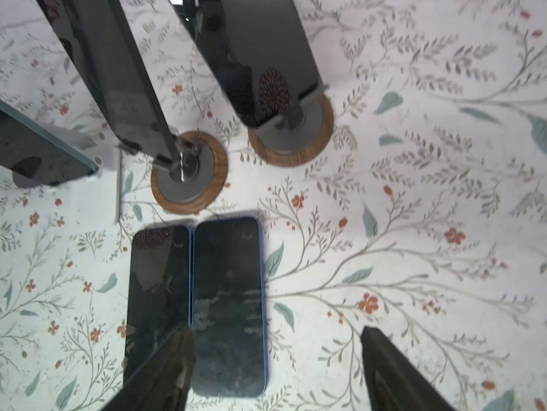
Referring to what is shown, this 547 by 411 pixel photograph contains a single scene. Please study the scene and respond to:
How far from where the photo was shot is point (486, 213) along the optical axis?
8.18 inches

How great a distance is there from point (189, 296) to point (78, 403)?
15.4cm

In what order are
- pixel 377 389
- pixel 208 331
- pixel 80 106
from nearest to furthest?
pixel 377 389 < pixel 208 331 < pixel 80 106

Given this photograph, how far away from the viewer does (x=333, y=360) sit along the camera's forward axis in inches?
8.27

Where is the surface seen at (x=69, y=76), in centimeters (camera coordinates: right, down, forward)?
(-31.0, -18.4, 37.8)

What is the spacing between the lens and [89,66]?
6.96 inches

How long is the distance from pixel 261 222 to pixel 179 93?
19.6cm

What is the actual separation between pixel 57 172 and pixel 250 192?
0.206m

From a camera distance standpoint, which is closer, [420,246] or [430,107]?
[420,246]

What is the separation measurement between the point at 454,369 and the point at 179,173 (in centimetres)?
29.5

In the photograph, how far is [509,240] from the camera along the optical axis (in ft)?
0.656

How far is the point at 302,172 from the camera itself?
255mm

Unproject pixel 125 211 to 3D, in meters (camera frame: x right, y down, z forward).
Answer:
(-0.174, 0.006, 0.297)

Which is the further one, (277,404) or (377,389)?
(277,404)

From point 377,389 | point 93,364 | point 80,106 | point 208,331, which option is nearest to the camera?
point 377,389

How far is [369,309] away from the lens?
0.212 meters

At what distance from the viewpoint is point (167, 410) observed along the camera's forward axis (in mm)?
79

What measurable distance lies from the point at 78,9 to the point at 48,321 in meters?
0.303

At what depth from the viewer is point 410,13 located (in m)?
0.267

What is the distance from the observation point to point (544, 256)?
192mm

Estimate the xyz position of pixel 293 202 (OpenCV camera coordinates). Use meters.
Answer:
(0.021, -0.003, 0.250)

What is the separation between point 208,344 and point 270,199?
0.455ft
